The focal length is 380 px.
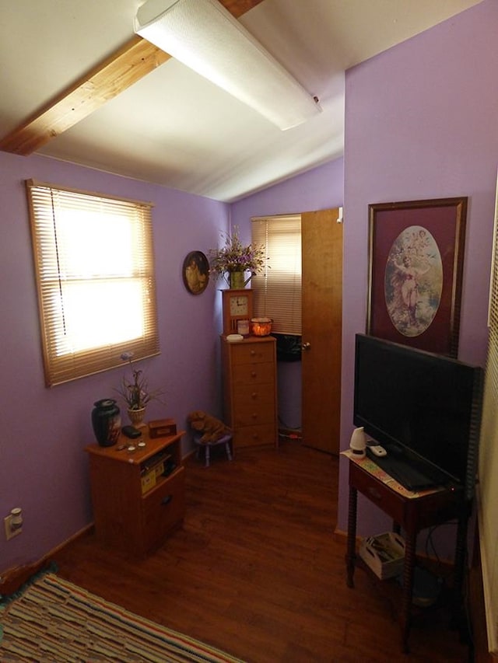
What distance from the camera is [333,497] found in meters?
2.74

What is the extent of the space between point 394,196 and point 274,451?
7.86 ft

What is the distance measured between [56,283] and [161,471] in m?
1.27

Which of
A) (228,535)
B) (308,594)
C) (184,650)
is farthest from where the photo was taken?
(228,535)

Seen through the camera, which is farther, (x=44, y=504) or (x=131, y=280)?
(x=131, y=280)

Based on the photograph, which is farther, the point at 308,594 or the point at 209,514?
the point at 209,514

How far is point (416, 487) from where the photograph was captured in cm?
156

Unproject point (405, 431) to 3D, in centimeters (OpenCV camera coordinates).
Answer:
(72, 46, 173)

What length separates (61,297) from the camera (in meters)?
2.11

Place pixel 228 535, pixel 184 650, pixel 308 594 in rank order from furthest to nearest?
1. pixel 228 535
2. pixel 308 594
3. pixel 184 650

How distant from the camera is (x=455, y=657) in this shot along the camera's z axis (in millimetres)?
1591

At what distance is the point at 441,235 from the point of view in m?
1.82

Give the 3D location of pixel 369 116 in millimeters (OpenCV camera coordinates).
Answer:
(626, -1115, 1951)

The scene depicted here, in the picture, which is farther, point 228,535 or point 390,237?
point 228,535

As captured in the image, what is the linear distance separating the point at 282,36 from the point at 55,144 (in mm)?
1216

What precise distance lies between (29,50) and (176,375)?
2.30 meters

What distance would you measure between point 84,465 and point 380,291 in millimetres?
2043

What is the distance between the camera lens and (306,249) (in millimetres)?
3299

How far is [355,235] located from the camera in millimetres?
2072

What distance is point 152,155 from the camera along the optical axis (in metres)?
2.35

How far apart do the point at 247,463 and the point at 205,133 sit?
252cm

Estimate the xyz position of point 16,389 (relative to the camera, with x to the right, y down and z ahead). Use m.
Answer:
(-1.18, 0.30, 1.92)

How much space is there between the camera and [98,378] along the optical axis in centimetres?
240
